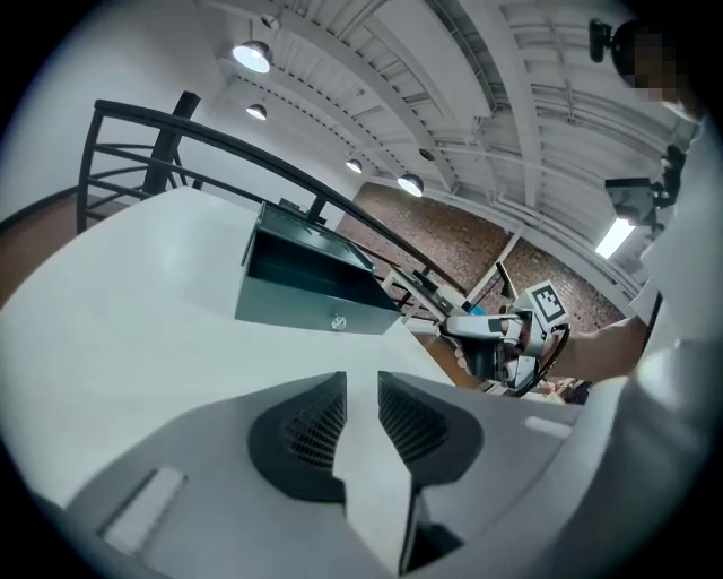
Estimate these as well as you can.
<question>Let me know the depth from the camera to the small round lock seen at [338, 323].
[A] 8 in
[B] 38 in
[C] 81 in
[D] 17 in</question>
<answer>[A]</answer>
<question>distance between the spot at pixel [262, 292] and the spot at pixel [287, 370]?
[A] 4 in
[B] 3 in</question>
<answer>[B]</answer>
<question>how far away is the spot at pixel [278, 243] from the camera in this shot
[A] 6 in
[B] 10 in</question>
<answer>[B]</answer>
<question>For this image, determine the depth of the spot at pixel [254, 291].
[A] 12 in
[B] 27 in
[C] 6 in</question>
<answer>[C]</answer>
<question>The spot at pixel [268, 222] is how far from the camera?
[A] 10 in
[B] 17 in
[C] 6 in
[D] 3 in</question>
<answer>[A]</answer>
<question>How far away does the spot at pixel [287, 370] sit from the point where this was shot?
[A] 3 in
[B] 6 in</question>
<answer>[B]</answer>
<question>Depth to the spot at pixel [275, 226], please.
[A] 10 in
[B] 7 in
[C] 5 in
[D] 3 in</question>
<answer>[A]</answer>
